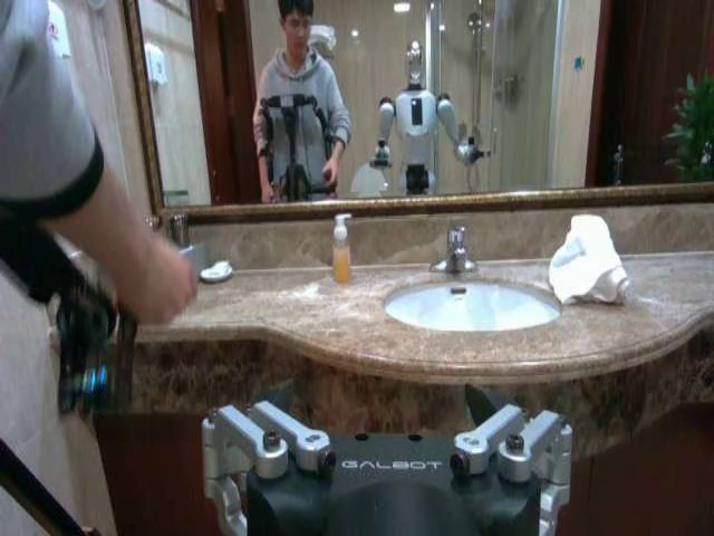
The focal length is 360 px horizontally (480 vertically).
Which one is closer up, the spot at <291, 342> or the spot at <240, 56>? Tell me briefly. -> the spot at <291, 342>
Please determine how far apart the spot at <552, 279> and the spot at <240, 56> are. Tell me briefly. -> Estimated: 171.0 centimeters.
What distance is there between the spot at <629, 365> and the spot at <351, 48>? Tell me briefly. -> Around 281.3 centimeters, point to point.
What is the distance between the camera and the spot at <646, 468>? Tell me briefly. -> Somewhere near 86.0 centimeters.
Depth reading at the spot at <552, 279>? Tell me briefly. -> Somewhere near 88.5 centimeters.
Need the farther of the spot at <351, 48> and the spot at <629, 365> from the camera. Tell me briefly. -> The spot at <351, 48>.
